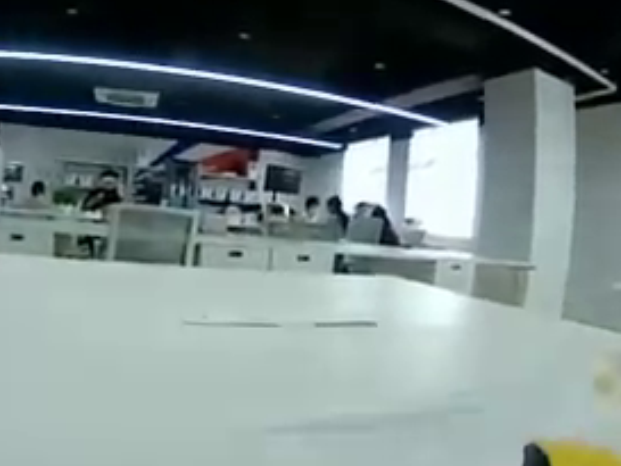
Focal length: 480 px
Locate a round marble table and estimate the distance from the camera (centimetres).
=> I can't tell, because I don't see any round marble table.
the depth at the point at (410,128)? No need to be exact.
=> 610 centimeters
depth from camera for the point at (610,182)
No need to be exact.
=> 459 centimeters
